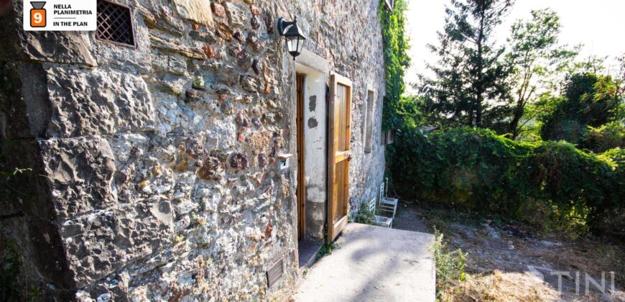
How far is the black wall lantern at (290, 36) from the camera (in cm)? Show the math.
Edge pixels: (280, 17), (298, 55)
True size: about 31.1 cm
Size in the image = sqrt((298 - 280)^2 + (55 - 17)^2) = 42 px
Focal length: about 280 px
Distance = focal length * true size / size in the image = 280 * 31.1 / 42 = 207.3 cm
